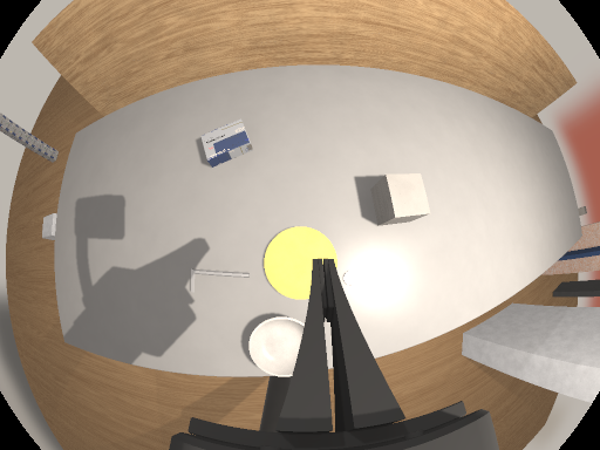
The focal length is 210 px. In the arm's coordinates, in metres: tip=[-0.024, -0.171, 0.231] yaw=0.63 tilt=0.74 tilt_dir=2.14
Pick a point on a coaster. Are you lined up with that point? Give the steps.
Coaster: at (295, 260)
Where the gripper would land if it went straight down: (303, 265)
Offset right in the image ≈ -0.010 m
Offset up in the image ≈ 0.005 m
Image right, in the arm's axes = (cos(yaw), sin(yaw)) = (cos(0.63), sin(0.63)) = (0.808, 0.589)
Image up, in the arm's axes = (-sin(yaw), cos(yaw)) = (-0.589, 0.808)
Move = offset right * image right + offset up * image up = -0.010 * (0.808, 0.589) + 0.005 * (-0.589, 0.808) = (-0.011, -0.002) m
New position = tip + move = (-0.024, -0.171) + (-0.011, -0.002) = (-0.035, -0.173) m
Distance to move = sqrt((-0.011)^2 + (-0.002)^2) = 0.011 m
Lined up (within 0.02 m)? 0.011 < 0.02, so yes
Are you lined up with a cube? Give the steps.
Cube: at (400, 198)
Where the gripper would land if it went straight down: (303, 265)
Offset right in the image ≈ 0.118 m
Offset up in the image ≈ 0.079 m
Image right, in the arm's axes = (cos(yaw), sin(yaw)) = (cos(0.63), sin(0.63)) = (0.808, 0.589)
Image up, in the arm's axes = (-sin(yaw), cos(yaw)) = (-0.589, 0.808)
Move = offset right * image right + offset up * image up = 0.118 * (0.808, 0.589) + 0.079 * (-0.589, 0.808) = (0.049, 0.133) m
New position = tip + move = (-0.024, -0.171) + (0.049, 0.133) = (0.025, -0.038) m
Distance to move = sqrt(0.049^2 + 0.133^2) = 0.142 m
Lined up (within 0.02 m)? 0.142 >= 0.02, so no
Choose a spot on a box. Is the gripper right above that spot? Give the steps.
Box: at (226, 143)
Where the gripper would land if it went straight down: (303, 265)
Offset right in the image ≈ -0.113 m
Offset up in the image ≈ 0.169 m
Image right, in the arm's axes = (cos(yaw), sin(yaw)) = (cos(0.63), sin(0.63)) = (0.808, 0.589)
Image up, in the arm's axes = (-sin(yaw), cos(yaw)) = (-0.589, 0.808)
Move = offset right * image right + offset up * image up = -0.113 * (0.808, 0.589) + 0.169 * (-0.589, 0.808) = (-0.191, 0.070) m
New position = tip + move = (-0.024, -0.171) + (-0.191, 0.070) = (-0.215, -0.101) m
Distance to move = sqrt((-0.191)^2 + 0.070^2) = 0.203 m
Lined up (within 0.02 m)? 0.203 >= 0.02, so no
